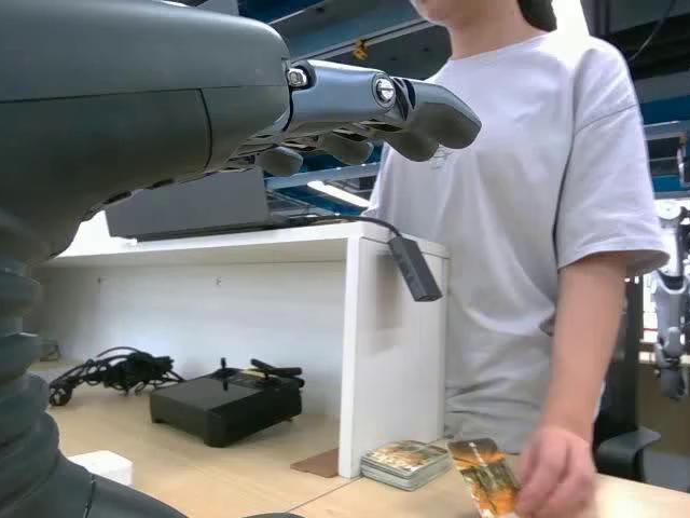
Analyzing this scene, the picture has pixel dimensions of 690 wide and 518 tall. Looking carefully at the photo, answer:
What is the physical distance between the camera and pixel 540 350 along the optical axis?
1.862 feet

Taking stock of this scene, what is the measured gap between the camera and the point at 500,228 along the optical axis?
1.935ft

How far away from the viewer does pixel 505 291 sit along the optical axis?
22.80 inches

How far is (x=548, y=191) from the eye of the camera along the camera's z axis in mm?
565

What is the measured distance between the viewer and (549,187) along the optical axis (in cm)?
56.5
